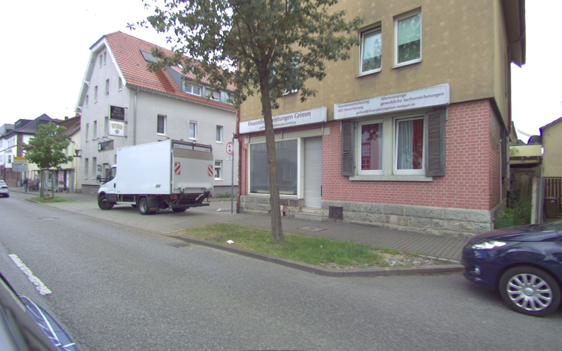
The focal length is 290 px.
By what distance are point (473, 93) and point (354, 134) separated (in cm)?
326

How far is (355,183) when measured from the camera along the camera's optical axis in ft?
30.8

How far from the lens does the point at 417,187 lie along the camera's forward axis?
8.13 meters

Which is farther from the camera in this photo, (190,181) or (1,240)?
(190,181)

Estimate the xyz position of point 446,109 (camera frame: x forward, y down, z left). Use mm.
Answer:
(7653, -1665, -4448)

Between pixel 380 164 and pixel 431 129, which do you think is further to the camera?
pixel 380 164

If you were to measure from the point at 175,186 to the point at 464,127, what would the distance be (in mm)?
9759

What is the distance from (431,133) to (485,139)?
119cm

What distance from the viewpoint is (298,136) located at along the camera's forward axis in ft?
35.9

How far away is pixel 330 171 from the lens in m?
9.98

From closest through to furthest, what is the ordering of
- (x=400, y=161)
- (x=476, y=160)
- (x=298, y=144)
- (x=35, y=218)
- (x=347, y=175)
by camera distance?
1. (x=476, y=160)
2. (x=400, y=161)
3. (x=347, y=175)
4. (x=298, y=144)
5. (x=35, y=218)

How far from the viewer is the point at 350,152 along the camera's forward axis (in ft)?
30.7

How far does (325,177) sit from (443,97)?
4189 mm

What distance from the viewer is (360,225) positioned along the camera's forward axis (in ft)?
29.9

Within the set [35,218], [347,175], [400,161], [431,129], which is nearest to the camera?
[431,129]

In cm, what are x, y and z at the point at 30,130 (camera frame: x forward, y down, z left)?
(5242, -777, 4421)

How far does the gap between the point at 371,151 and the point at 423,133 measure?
1.62 metres

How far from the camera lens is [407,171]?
8.45 meters

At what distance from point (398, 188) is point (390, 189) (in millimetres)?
244

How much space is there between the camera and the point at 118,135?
2061 centimetres

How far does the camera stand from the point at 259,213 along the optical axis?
12.1m

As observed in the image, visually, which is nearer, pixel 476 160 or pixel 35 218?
pixel 476 160

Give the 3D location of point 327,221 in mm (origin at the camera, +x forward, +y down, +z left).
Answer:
(9958, 1548, -1731)
